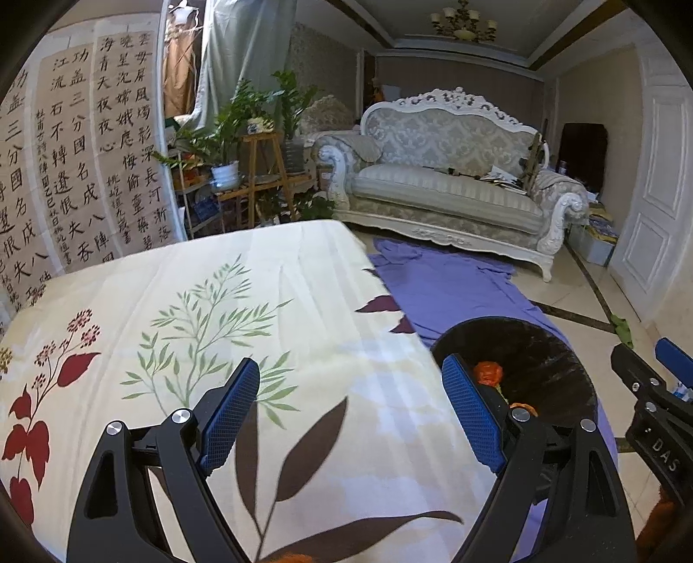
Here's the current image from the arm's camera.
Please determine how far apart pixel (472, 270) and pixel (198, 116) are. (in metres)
My estimate is 1.842 m.
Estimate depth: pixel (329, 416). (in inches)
It's about 7.1 in away.
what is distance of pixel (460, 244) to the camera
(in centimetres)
It's about 159.2 cm away.
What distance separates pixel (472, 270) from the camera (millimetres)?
Pixel (472, 270) sits about 1497 mm away.
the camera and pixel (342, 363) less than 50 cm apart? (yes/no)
yes
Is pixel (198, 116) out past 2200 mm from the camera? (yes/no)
no
